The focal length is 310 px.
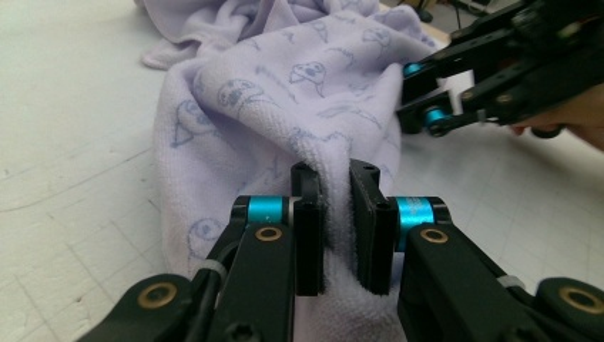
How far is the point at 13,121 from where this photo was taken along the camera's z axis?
0.18 metres

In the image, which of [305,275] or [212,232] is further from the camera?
[212,232]

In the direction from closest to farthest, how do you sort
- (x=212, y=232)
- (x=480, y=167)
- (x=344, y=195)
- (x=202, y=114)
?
(x=344, y=195)
(x=212, y=232)
(x=202, y=114)
(x=480, y=167)

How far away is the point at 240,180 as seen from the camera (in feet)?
0.48

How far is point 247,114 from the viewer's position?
0.401 feet

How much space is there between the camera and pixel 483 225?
0.655 ft

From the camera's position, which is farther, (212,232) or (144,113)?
(144,113)

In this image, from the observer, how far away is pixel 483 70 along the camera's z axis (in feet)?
0.75

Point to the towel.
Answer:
[285, 107]

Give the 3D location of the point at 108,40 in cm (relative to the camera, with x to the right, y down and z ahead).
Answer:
(-16.2, -10.9, 25.6)

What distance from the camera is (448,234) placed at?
7.2 centimetres

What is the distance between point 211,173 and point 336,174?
69 mm

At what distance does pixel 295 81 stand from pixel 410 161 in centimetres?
10.8

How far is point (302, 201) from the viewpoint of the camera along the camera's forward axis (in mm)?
82

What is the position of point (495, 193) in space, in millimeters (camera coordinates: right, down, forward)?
(140, 16, 224)

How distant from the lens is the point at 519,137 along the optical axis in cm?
28.4

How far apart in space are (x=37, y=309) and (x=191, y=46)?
0.701 ft

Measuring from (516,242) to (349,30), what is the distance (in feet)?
0.59
